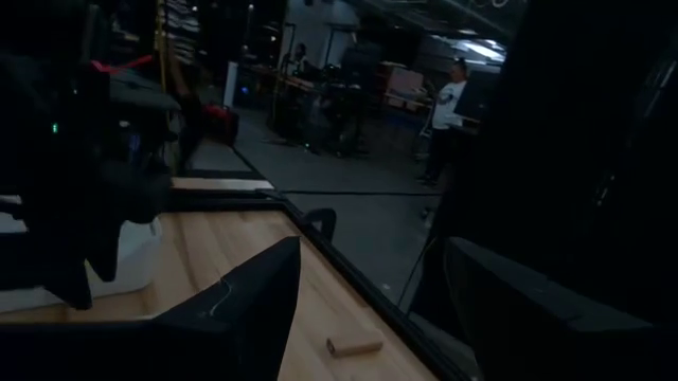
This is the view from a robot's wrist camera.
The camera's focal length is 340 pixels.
### Range to the spot at pixel [325, 178]? In cm, please. Roughly is fine. Return JSON.
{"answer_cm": 420}

### From this vantage point, how far off is the spot at pixel [259, 67]? In cm, please. Roughly is fine. Return JSON.
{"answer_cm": 511}

### Is the separation between the spot at pixel [322, 150] and the camera under 300 cm? Return JSON.
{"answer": false}

### Say which is nearer to the lens: the spot at pixel [357, 238] or the spot at pixel [388, 116]. Return JSON.
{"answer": "spot at pixel [357, 238]"}

### Can you see whether the spot at pixel [354, 243] or the spot at pixel [632, 118] is farther from the camera? Return JSON.
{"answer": "spot at pixel [354, 243]"}

### Checking: how far is the spot at pixel [357, 238] from the spot at pixel [632, 118]? In cm, please. Roughly is fine. Return JSON.
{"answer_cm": 206}

### If you measured straight from the spot at pixel [388, 116] to the spot at pixel [259, 67] with a ruler, what would you get? In cm, please. Roughly is fine. Return JSON.
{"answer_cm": 212}

